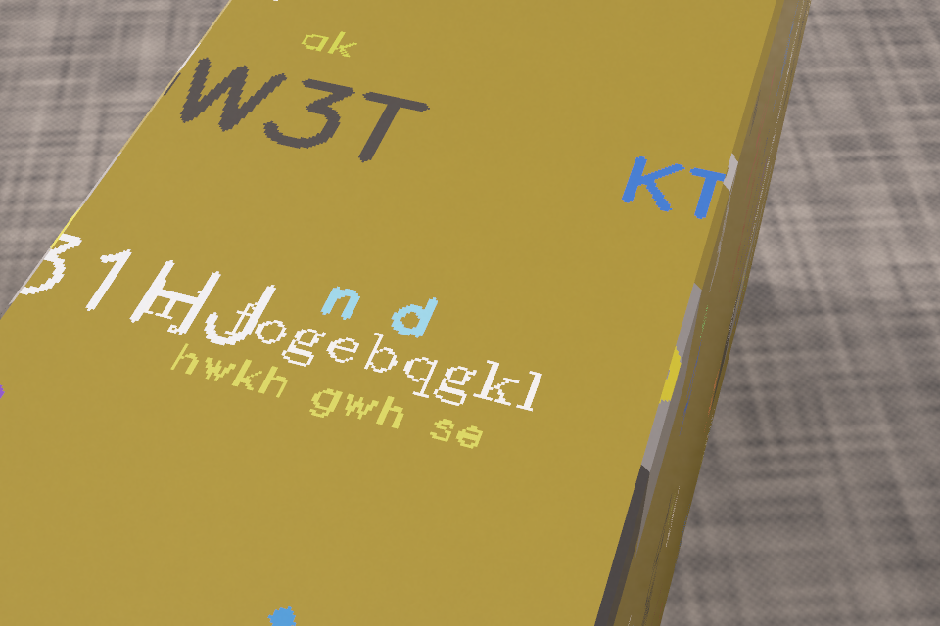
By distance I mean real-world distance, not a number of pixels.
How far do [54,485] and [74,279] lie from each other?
0.074ft

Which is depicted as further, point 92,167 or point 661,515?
point 92,167

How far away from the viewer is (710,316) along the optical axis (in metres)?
0.16

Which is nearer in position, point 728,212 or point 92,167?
point 728,212

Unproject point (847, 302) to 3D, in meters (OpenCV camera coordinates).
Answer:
(0.105, -0.003, 0.381)

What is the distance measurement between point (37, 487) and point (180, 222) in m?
0.03

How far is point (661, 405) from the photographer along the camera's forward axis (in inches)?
4.53

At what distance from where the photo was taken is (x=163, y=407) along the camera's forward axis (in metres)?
0.12

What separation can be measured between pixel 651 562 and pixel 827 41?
0.33m

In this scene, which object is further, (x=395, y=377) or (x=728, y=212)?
(x=728, y=212)

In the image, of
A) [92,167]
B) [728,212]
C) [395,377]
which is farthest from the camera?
[92,167]

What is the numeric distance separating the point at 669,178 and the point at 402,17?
37mm

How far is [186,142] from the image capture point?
0.448 feet

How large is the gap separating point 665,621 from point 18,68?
10.99 inches

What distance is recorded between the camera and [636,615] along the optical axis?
0.520ft

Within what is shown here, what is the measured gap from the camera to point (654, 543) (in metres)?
0.16

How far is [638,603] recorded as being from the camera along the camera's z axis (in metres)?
0.16

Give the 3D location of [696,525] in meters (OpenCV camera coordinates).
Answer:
(0.055, 0.052, 0.333)

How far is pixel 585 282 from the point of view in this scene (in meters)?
0.12

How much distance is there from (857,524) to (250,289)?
24.5 cm

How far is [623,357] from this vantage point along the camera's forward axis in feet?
0.39

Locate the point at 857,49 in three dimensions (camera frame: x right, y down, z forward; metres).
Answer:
(0.129, -0.088, 0.455)

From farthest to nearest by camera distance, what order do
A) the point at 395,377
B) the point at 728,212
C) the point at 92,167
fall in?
1. the point at 92,167
2. the point at 728,212
3. the point at 395,377
